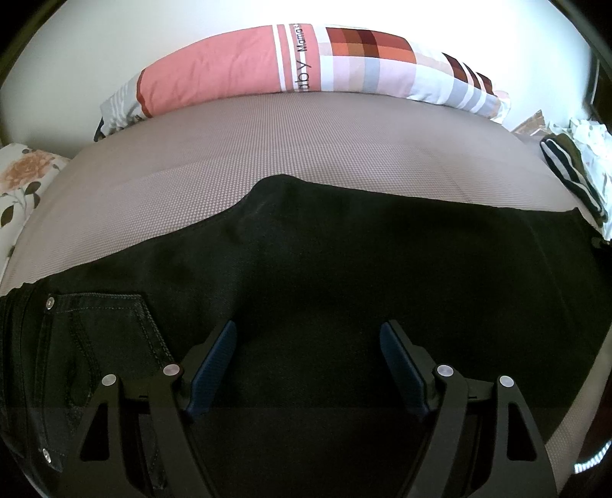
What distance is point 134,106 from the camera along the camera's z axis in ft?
1.027

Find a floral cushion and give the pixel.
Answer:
(19,180)

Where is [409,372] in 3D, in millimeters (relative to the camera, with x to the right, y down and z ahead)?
(37, 40, 71)

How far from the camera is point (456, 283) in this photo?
0.421ft

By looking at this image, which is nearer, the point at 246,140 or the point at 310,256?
the point at 310,256

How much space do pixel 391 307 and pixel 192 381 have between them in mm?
102

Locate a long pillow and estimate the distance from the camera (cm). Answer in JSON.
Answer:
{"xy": [306, 61], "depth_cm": 30.7}

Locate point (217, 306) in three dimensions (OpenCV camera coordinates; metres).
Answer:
(-0.046, 0.024, 0.115)

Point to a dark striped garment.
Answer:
(570, 169)

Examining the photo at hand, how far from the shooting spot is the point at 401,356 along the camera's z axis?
0.262ft

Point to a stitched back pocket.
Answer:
(100, 326)

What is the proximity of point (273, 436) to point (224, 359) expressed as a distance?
0.125ft

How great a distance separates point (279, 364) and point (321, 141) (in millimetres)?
232

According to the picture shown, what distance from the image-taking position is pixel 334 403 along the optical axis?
89 millimetres

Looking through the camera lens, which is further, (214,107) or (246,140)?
(214,107)

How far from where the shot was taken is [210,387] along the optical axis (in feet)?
0.227

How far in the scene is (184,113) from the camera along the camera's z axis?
0.329m

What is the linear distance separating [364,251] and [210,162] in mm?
185

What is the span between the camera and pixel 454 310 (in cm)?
11.9

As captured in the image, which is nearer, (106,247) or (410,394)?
(410,394)

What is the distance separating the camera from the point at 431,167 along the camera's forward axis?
0.222 meters
